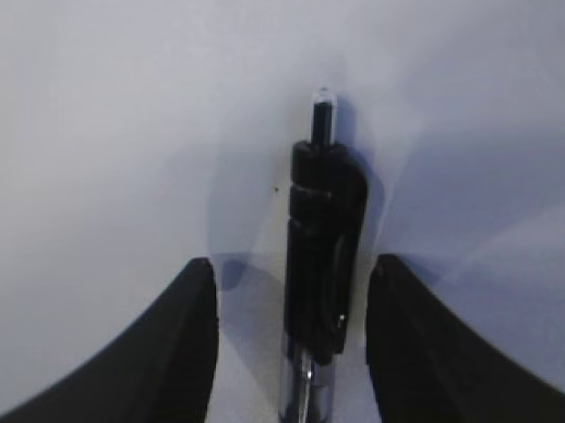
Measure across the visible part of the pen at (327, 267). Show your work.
Actual span ≈ 1.5 cm
Edges: (286, 265), (354, 269)
Span in the image = sqrt((354 - 286)^2 + (269 - 265)^2) = 68 px
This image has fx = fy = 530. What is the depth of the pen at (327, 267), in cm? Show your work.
Distance = focal length * actual span / span in the image = 530 * 1.5 / 68 = 11.7 cm
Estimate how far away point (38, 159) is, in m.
0.13
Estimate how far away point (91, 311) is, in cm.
13.7
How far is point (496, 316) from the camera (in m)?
0.12
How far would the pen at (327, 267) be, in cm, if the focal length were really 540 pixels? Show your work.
Distance = focal length * actual span / span in the image = 540 * 1.5 / 68 = 11.9 cm
